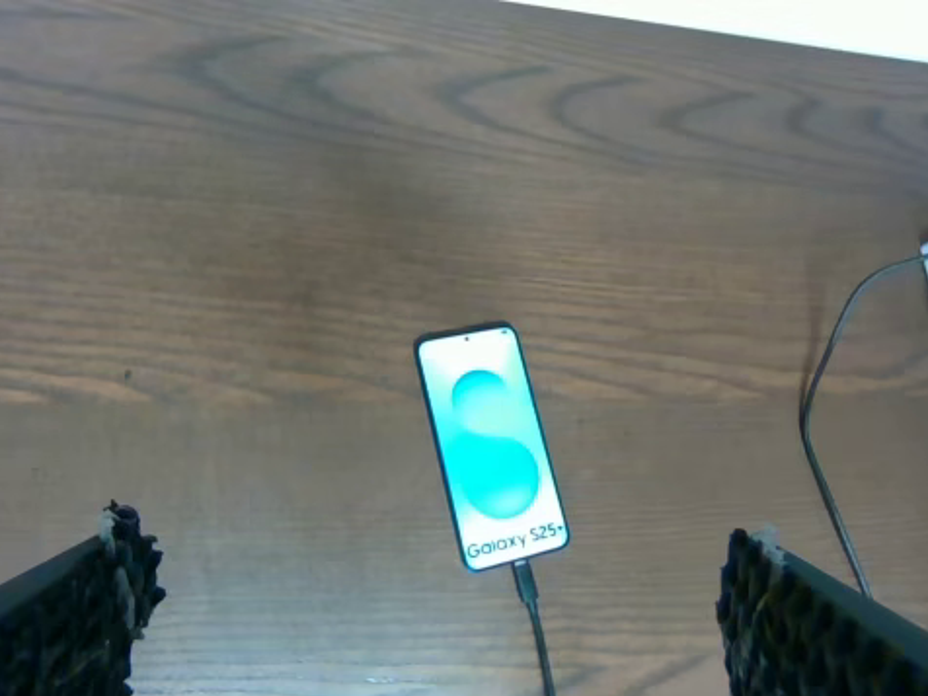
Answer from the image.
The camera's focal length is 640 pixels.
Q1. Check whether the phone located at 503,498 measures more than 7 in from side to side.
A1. No.

